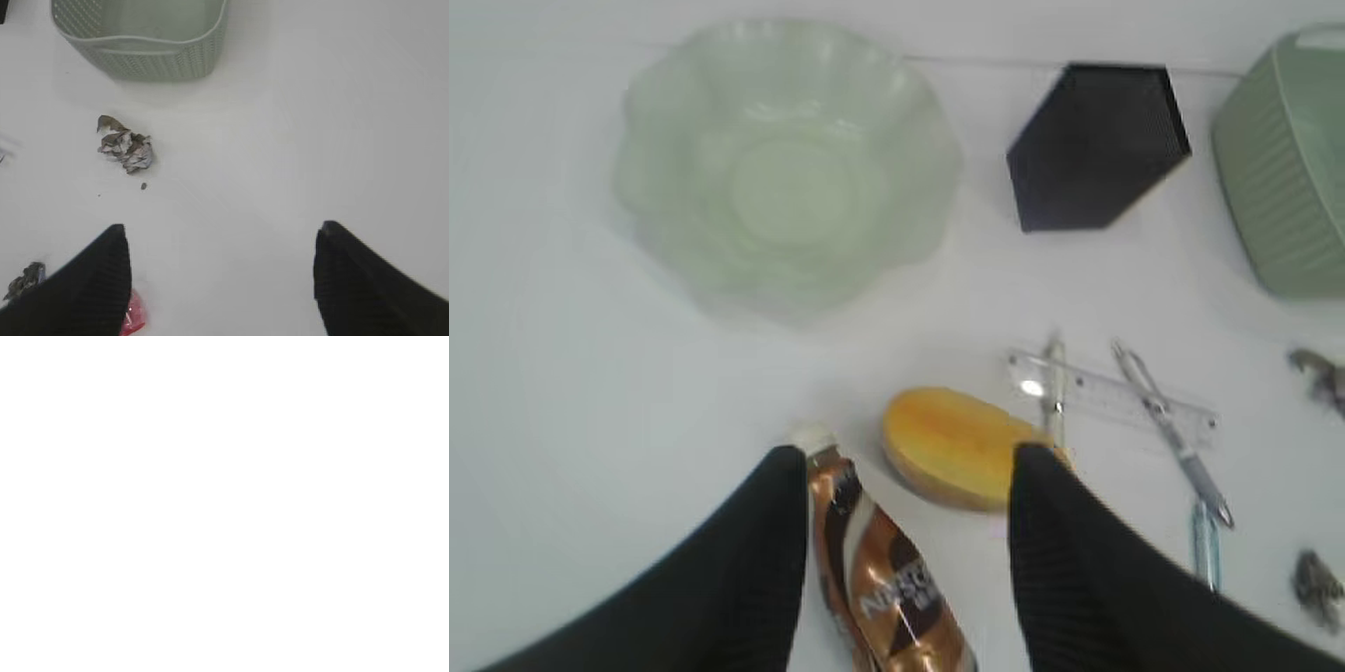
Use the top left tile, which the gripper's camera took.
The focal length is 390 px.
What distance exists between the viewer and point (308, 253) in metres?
0.35

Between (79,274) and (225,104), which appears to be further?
(225,104)

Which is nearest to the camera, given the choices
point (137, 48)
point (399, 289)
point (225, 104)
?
point (399, 289)

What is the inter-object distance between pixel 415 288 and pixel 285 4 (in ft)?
1.32

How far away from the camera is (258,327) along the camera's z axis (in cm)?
33.5

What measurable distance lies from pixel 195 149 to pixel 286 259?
13.5 cm

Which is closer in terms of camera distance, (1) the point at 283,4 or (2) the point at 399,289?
(2) the point at 399,289

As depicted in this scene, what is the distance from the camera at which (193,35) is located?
1.364 feet

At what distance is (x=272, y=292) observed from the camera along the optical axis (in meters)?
0.34

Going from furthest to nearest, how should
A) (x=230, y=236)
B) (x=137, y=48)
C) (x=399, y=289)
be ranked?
(x=230, y=236)
(x=137, y=48)
(x=399, y=289)

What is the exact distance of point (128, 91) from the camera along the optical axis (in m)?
0.40

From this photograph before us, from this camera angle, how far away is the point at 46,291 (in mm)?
82

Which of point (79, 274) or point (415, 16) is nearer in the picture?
point (79, 274)

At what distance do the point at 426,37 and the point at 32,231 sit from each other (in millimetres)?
439

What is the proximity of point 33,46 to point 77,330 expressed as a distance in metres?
0.42

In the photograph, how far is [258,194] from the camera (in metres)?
0.37

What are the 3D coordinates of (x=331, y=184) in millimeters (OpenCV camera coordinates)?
(101, 16, 367)

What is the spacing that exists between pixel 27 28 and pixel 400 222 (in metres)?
0.44

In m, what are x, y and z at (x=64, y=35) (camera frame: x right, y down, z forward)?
(-0.130, -0.108, 0.311)

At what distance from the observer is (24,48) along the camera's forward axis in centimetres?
42.2

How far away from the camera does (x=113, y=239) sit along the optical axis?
0.10 meters

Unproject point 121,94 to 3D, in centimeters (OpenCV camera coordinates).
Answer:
(-10.7, -7.7, 40.2)

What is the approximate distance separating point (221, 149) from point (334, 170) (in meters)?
0.11
